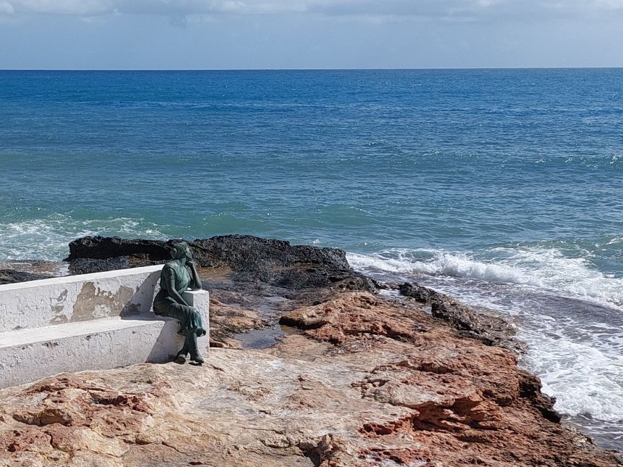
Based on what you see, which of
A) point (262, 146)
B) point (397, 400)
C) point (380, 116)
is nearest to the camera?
point (397, 400)

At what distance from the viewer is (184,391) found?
919cm

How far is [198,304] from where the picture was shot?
10.3m

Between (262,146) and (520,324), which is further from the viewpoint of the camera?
(262,146)

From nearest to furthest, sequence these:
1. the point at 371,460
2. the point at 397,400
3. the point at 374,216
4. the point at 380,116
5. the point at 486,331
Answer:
the point at 371,460 → the point at 397,400 → the point at 486,331 → the point at 374,216 → the point at 380,116

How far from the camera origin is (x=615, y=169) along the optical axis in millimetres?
34382

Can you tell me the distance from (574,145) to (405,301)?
3102 centimetres

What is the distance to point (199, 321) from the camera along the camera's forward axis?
10.1 m

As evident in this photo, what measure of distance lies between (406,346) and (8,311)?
493 centimetres

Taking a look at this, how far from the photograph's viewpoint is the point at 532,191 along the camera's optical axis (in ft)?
95.4

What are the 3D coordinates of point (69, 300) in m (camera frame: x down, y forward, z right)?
(0.74, 9.98, -2.66)

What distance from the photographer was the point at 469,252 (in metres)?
20.7

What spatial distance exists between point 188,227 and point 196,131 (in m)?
29.6

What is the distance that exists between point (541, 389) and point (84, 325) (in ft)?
17.4

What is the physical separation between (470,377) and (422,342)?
64.0 inches

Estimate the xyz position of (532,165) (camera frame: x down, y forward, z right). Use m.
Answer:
(-2.68, 35.74, 8.55)

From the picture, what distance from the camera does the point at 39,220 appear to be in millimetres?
23869

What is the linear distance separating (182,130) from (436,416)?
146ft

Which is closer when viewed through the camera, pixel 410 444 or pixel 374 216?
pixel 410 444

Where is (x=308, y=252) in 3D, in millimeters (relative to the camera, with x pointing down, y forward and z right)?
(362, 18324, -75)

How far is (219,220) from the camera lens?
24148 mm

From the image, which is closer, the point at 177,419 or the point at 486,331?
the point at 177,419

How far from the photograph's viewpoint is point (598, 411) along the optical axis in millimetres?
11167
